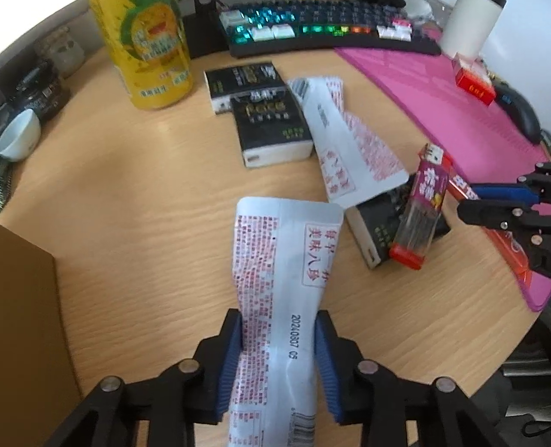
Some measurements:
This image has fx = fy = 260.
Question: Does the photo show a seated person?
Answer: no

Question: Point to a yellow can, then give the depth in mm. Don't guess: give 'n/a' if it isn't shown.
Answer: (145, 38), 136 millimeters

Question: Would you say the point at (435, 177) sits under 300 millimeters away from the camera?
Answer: yes

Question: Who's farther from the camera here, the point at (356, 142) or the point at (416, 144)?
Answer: point at (416, 144)

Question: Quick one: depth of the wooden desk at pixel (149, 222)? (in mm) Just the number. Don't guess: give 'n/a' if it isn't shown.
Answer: 157

